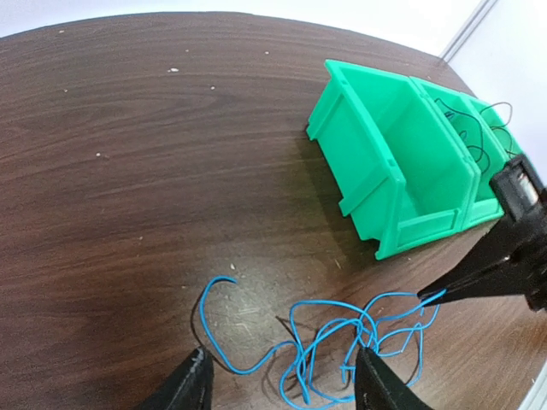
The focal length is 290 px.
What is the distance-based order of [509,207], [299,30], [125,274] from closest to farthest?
[509,207] → [125,274] → [299,30]

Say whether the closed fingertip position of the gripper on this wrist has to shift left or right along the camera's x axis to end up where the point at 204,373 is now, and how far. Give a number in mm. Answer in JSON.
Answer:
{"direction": "left", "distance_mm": 26}

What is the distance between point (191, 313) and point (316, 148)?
0.202 m

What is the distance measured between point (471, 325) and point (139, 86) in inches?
17.36

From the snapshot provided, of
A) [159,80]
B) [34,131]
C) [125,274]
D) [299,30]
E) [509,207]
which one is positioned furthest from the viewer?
[299,30]

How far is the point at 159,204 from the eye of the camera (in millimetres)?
211

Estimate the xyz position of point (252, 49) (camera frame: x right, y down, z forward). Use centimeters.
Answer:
(-3.9, -22.9, 35.5)

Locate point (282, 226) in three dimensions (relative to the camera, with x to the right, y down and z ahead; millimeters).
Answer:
(2, 11, 236)

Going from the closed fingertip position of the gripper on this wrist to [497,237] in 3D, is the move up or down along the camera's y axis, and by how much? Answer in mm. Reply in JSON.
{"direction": "up", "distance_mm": 40}

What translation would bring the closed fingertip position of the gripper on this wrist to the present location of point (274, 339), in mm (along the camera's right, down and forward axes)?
(-5, 36, 97)

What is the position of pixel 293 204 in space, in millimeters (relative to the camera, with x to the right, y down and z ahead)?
(11, -8, 250)

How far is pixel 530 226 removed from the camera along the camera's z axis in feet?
0.370

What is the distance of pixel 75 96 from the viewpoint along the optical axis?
23.2 centimetres

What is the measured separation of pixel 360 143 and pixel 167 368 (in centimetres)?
22.5

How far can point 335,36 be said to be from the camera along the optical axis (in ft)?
1.528

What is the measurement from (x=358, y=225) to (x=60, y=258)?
246 millimetres

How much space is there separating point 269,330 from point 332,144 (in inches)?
7.05

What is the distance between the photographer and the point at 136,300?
0.568 ft

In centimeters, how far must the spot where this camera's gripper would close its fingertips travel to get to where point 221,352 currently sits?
10.0

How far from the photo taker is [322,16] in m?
0.489

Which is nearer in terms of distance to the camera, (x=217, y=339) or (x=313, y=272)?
(x=217, y=339)

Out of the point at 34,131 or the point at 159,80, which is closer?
the point at 34,131

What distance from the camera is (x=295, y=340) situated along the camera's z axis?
19.4 centimetres

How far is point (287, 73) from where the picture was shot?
34.8 centimetres

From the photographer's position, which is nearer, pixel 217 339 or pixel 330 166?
pixel 217 339

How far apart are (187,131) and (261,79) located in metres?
0.127

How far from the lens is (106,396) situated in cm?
13.5
